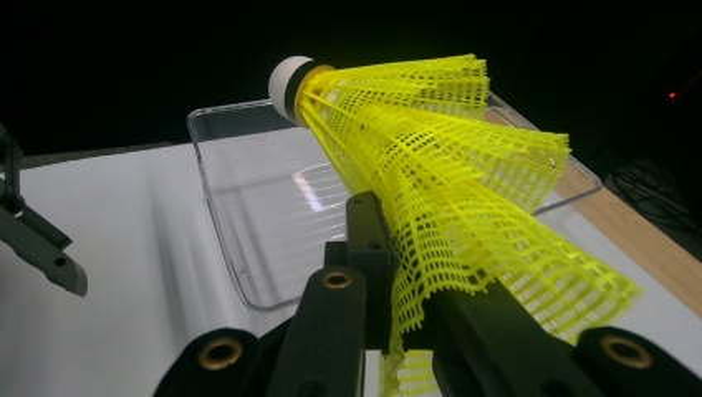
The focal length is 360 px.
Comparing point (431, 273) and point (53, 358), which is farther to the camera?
point (53, 358)

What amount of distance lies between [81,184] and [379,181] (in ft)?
0.932

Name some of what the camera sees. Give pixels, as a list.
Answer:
- yellow mesh skirt (462, 191)

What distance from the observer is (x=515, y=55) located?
128.8 cm

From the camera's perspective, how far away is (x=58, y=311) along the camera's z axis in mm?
215

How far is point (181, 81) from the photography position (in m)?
0.783

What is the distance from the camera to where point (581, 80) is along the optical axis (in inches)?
48.83

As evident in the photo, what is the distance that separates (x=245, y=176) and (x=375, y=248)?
0.836 feet

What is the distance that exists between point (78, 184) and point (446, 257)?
1.020 feet

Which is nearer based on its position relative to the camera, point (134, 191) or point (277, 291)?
point (277, 291)

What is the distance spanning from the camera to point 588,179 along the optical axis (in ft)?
0.859

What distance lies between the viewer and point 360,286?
0.068 metres

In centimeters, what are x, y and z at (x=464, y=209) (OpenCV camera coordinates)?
(2.6, 0.2, 8.1)

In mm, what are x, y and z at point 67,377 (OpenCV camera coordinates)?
(-153, 97, 193)

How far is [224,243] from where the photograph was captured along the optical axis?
0.209 meters

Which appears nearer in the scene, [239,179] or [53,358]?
[53,358]

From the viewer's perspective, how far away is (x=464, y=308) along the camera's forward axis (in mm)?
63

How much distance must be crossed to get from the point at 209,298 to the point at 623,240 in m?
0.379
